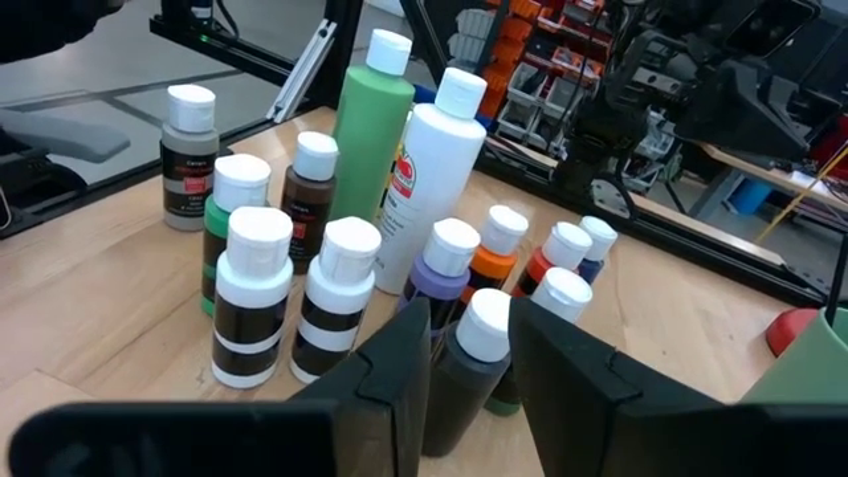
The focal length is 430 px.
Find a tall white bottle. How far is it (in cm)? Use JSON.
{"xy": [429, 172], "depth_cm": 27.4}
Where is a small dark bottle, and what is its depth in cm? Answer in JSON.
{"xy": [473, 358], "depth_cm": 19.6}
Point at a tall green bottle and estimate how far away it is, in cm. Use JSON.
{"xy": [371, 113], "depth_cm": 29.3}
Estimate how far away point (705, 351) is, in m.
0.400
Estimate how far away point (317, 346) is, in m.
0.226
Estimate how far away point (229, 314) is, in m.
0.200
